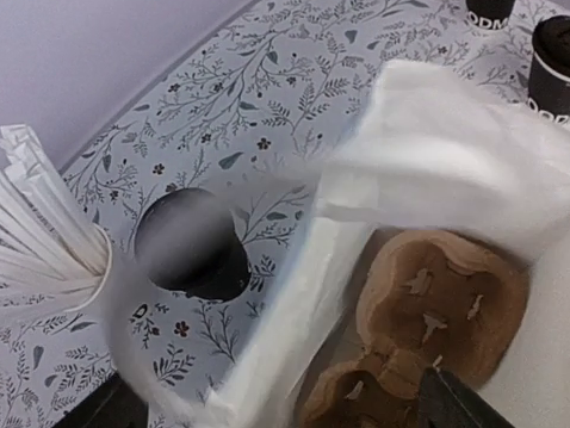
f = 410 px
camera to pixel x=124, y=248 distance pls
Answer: 46.5 cm
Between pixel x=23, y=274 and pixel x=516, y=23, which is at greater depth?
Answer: Pixel x=516, y=23
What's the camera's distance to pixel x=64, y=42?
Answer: 46.5 cm
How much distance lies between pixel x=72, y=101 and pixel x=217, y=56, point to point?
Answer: 23.2 cm
